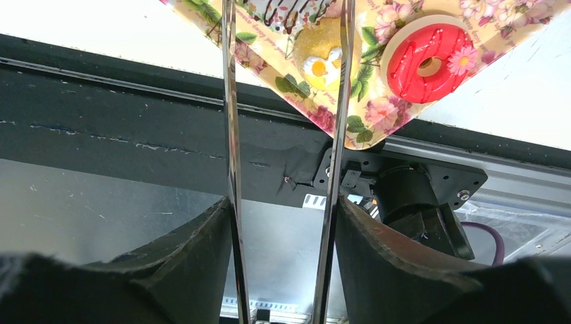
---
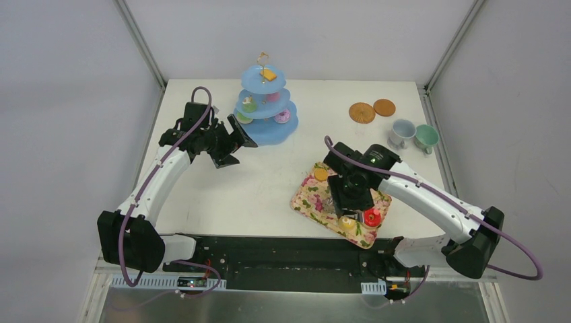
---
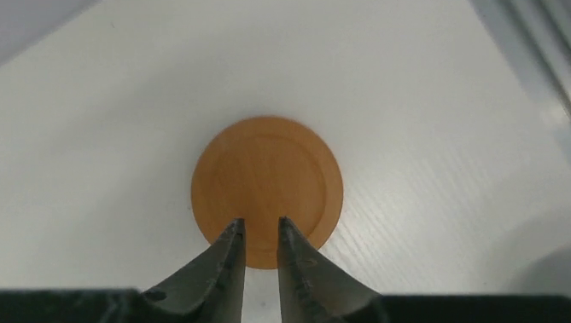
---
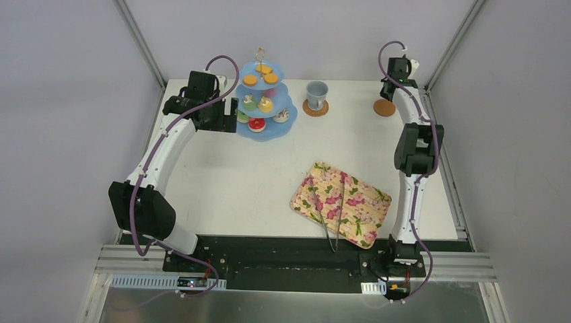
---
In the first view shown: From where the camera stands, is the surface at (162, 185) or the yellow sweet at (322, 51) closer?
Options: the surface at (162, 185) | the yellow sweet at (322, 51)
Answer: the yellow sweet at (322, 51)
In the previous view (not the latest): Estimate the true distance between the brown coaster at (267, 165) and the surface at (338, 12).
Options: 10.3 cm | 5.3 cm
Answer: 10.3 cm
